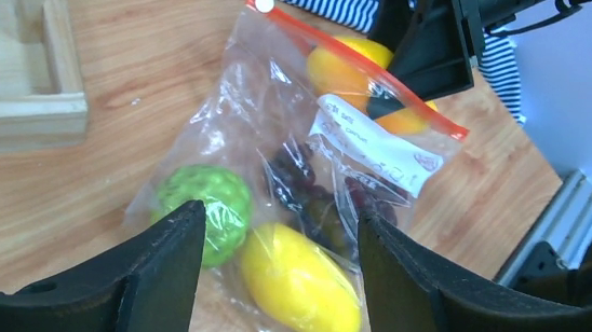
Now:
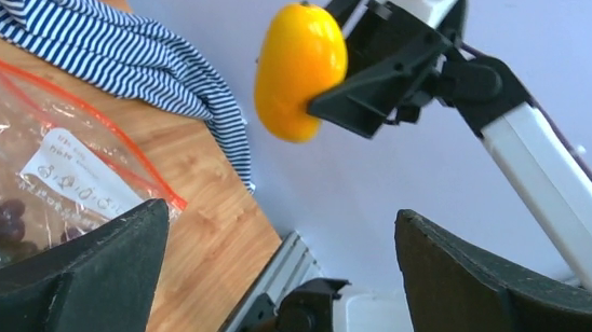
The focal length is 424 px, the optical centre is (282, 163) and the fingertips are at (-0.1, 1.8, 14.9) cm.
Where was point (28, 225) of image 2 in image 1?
[317, 170]
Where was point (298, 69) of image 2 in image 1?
out of view
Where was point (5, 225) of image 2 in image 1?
[300, 171]
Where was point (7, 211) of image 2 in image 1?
[300, 158]
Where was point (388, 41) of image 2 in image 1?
out of view
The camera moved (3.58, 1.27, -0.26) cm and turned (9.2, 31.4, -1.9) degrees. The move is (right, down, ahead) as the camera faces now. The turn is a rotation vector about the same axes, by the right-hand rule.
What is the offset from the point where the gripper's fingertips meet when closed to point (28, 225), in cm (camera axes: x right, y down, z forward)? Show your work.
Same point in image 1: (317, 170)
Lens distortion: small, but the point shifts too little to triangulate reliably
Estimated depth ≈ 32.1 cm
Right of the camera ≈ -19.5 cm
Down from the camera ≈ 4.8 cm
Offset = (right, down, depth) − fingertips = (-19.5, 4.8, 32.1) − (-0.1, 1.8, 14.9) = (-19.4, 3.0, 17.2) cm
Is that point where the fingertips would close? no
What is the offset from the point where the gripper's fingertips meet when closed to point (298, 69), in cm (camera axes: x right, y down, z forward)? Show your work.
Same point in image 1: out of view, so can't triangulate
Estimated depth ≈ 29.8 cm
Right of the camera = (x − centre x) × depth ÷ focal length = (298 − 282) × 29.8 ÷ 424 = 1.1 cm
Down from the camera = (y − centre y) × depth ÷ focal length = (69 − 163) × 29.8 ÷ 424 = -6.6 cm
Offset = (right, down, depth) − fingertips = (1.1, -6.6, 29.8) − (-0.1, 1.8, 14.9) = (1.2, -8.4, 14.9) cm
Is that point where the fingertips would close? no
